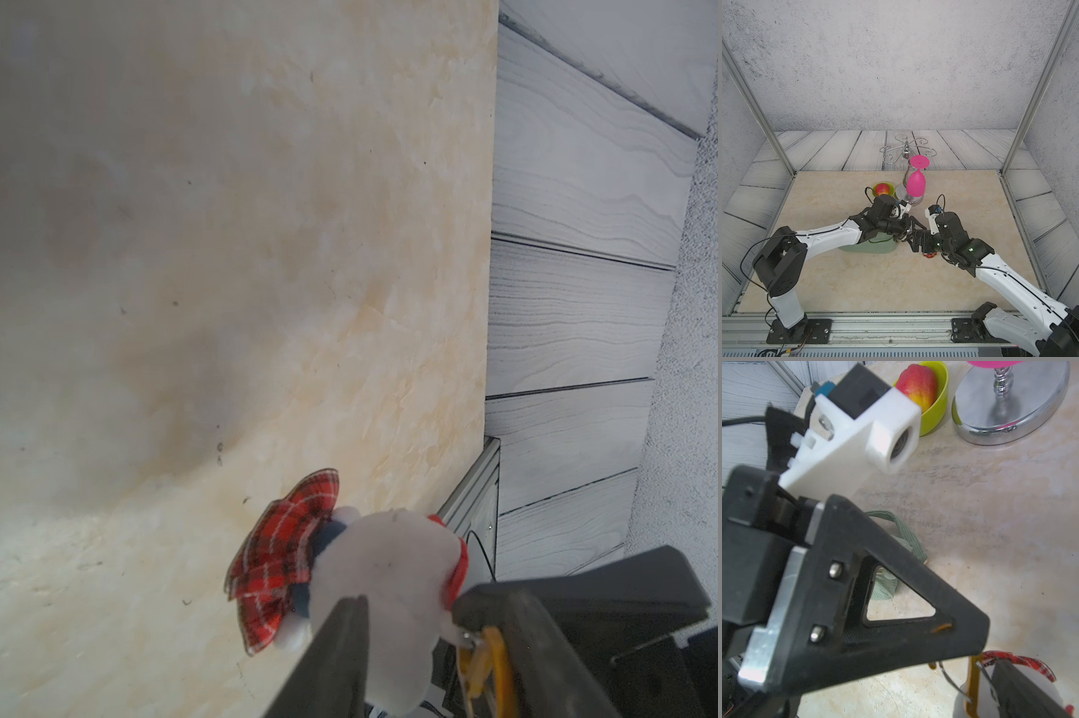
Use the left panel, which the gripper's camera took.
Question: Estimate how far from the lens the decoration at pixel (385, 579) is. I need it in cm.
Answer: 12.0

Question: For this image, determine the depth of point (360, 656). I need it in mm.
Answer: 71

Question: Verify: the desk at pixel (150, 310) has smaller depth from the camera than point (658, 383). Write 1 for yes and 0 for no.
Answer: 1

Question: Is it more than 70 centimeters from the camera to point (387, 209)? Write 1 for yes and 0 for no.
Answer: 0

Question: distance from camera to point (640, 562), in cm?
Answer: 11.0

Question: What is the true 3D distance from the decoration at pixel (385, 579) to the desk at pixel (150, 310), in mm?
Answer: 136

